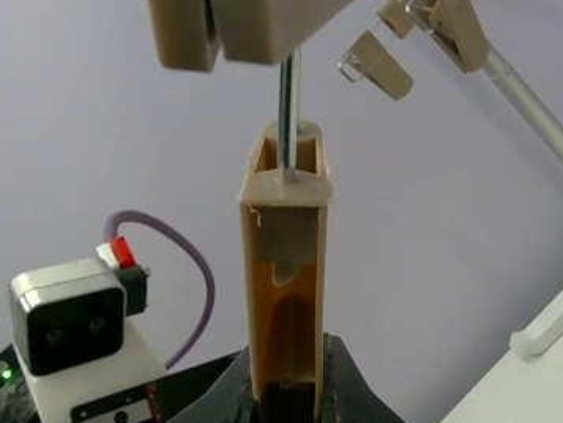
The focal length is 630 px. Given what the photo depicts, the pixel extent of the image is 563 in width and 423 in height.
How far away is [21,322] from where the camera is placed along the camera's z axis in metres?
0.260

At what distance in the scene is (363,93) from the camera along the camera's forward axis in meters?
0.714

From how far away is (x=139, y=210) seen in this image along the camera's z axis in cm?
69.5

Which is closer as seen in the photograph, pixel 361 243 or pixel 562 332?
pixel 562 332

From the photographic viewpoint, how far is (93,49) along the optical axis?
2.225 feet

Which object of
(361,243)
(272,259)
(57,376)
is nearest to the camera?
(272,259)

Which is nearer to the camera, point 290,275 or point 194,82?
point 290,275

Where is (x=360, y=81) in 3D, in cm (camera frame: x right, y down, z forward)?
(8.9, -14.5, 71.2)

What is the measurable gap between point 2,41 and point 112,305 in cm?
50.1

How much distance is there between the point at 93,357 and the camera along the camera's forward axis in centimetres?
27.8

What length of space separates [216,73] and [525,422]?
0.487 m

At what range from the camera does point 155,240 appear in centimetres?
71.1

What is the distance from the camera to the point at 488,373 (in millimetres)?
717

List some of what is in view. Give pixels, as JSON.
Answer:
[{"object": "wooden clip hanger", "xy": [284, 267]}]

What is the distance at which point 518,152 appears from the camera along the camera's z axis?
28.79 inches

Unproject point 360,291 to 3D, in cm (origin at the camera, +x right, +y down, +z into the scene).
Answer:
(9.4, 9.5, 73.4)

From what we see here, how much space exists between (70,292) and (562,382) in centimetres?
51.5

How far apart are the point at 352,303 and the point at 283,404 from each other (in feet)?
2.110
